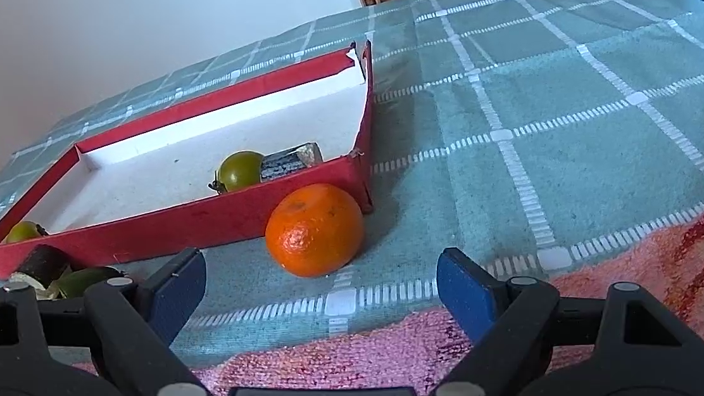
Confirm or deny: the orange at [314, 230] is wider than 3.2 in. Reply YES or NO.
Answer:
NO
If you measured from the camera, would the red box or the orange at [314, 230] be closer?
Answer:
The orange is closest.
